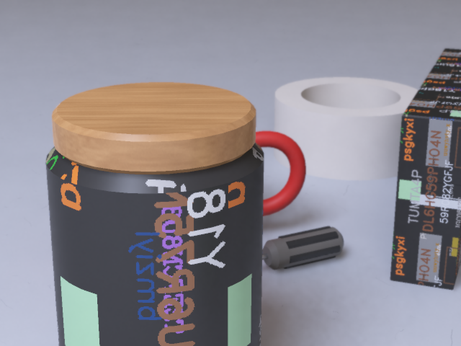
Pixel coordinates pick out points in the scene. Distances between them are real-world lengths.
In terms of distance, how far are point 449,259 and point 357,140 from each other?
0.568 ft

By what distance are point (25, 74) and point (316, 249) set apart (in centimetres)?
53.3

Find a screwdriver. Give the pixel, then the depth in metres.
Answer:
(302, 248), 0.501 metres

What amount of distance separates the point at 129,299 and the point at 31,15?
1.021m

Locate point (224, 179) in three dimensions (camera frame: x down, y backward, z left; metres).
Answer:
(0.002, -0.323, 0.002)

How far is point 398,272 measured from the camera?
48.9 cm

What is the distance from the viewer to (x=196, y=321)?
33.4cm

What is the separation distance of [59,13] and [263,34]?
329 mm

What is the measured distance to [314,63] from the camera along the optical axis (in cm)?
99.8

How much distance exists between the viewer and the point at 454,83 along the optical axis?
20.56 inches

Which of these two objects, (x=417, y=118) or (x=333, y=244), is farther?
(x=333, y=244)

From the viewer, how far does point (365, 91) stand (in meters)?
0.715

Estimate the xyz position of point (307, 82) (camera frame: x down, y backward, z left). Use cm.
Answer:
(-7.3, -71.8, -6.2)

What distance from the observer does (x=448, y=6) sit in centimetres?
137.0

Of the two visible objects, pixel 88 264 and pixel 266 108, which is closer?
pixel 88 264

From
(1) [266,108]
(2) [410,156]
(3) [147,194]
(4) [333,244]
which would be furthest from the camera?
(1) [266,108]

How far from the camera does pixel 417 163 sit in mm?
465

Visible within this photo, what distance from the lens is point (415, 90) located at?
0.695 metres
